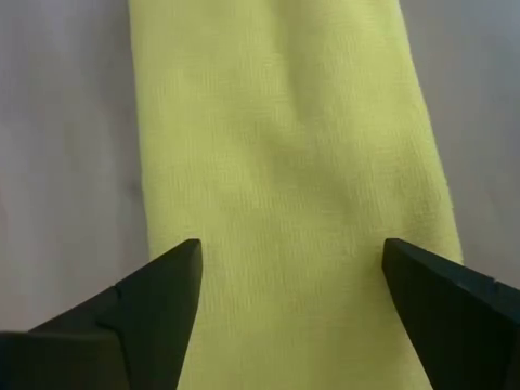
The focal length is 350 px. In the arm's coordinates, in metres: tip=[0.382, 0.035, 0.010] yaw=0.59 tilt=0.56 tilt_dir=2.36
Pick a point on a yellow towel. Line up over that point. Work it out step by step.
Yellow towel: at (294, 174)
Where the gripper would land: (303, 252)
Offset right in the picture ~ -0.003 m
Offset up in the picture ~ 0.026 m
Picture right, in the arm's axes = (cos(yaw), sin(yaw)) = (cos(0.59), sin(0.59)) = (0.831, 0.556)
Picture up, in the arm's axes = (-sin(yaw), cos(yaw)) = (-0.556, 0.831)
Move = offset right * picture right + offset up * picture up = -0.003 * (0.831, 0.556) + 0.026 * (-0.556, 0.831) = (-0.017, 0.020) m
Goal = tip + move = (0.382, 0.035) + (-0.017, 0.020) = (0.365, 0.055) m
Length of the move = sqrt((-0.017)**2 + 0.020**2) = 0.026 m
Lined up already (within 0.02 m)? 0.026 >= 0.02, so no
